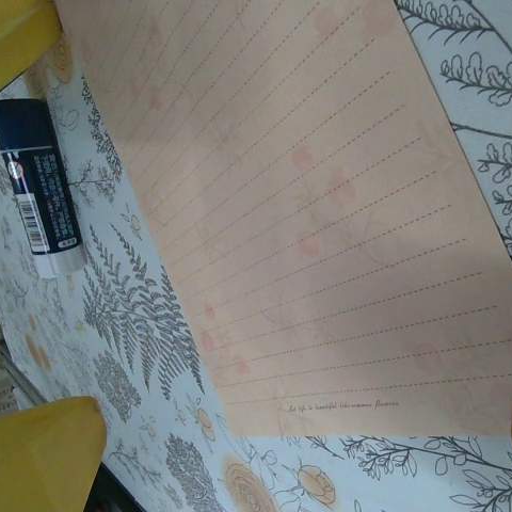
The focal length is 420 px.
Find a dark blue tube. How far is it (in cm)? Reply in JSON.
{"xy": [40, 187], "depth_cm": 22.3}
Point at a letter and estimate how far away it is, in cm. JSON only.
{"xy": [314, 212], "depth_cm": 11.7}
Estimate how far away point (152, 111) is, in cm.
15.8
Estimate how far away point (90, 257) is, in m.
0.246
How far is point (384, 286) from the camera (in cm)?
10.8
